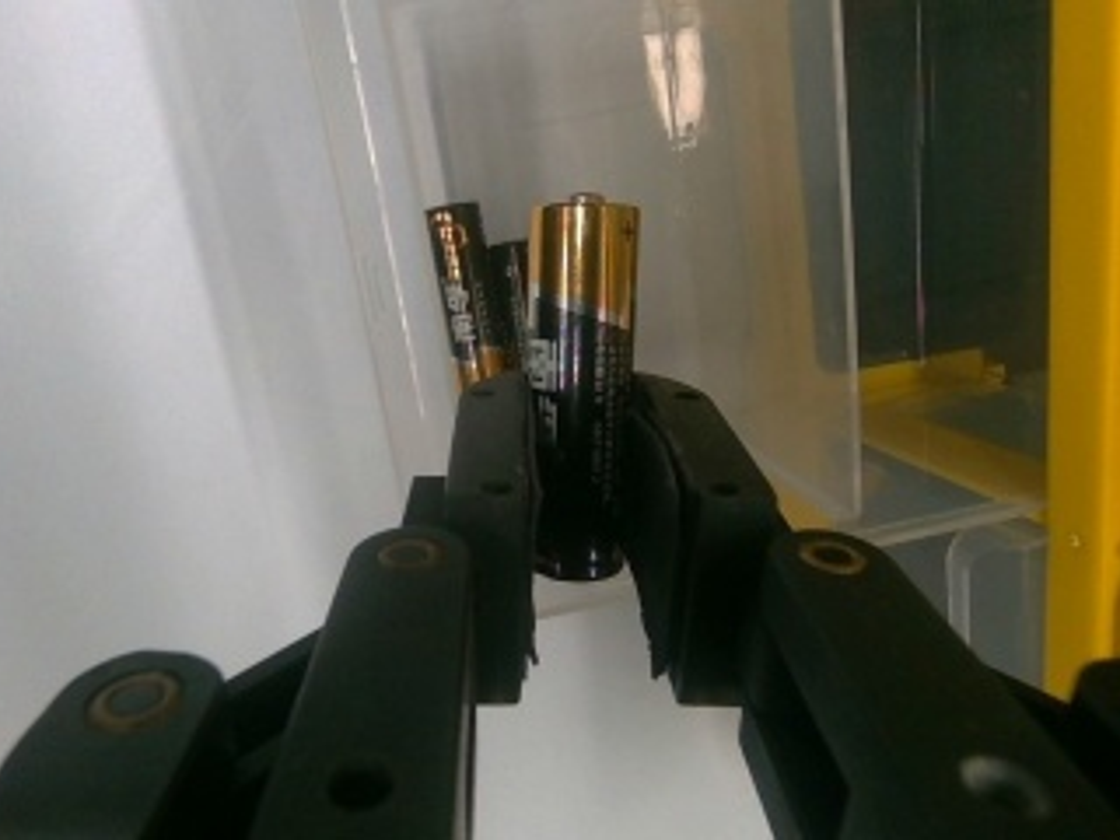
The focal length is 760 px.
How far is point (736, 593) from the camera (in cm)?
7.8
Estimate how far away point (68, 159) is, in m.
0.19
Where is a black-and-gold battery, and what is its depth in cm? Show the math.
Position in the image: (477, 309)
Endpoints: (441, 298), (496, 288)
Span in the image = sqrt((496 - 441)**2 + (298 - 288)**2) = 56 px
Physical span ~ 1.3 cm
Distance from the camera = focal length * physical span / span in the image = 760 * 1.3 / 56 = 17.6 cm
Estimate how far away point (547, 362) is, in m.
0.10
